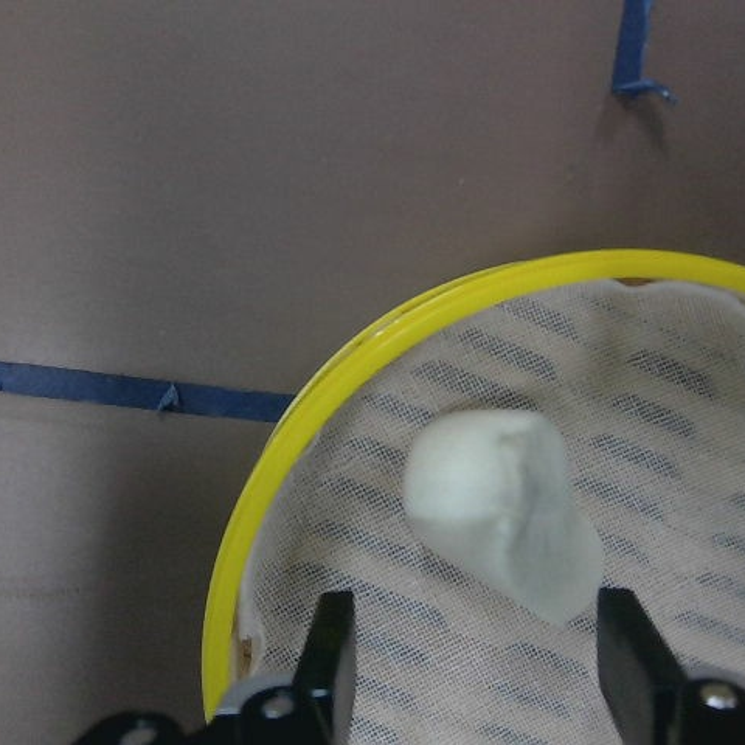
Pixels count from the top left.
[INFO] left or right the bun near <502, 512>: right
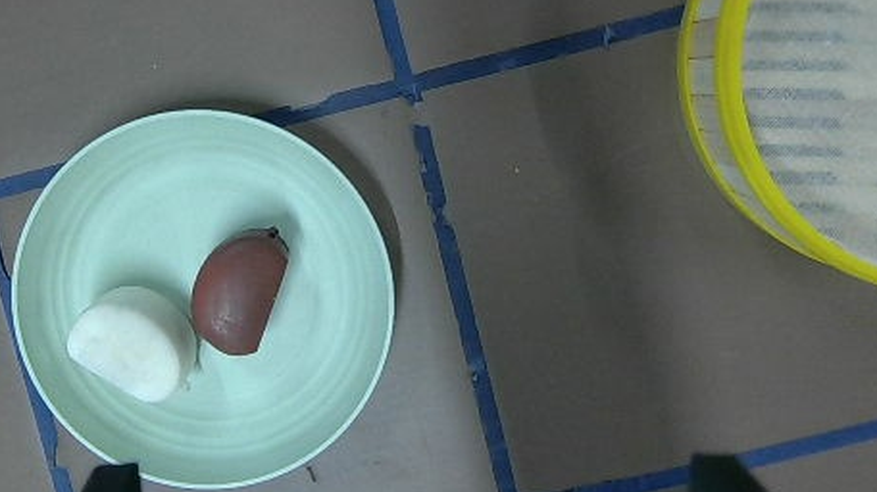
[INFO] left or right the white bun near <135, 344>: left
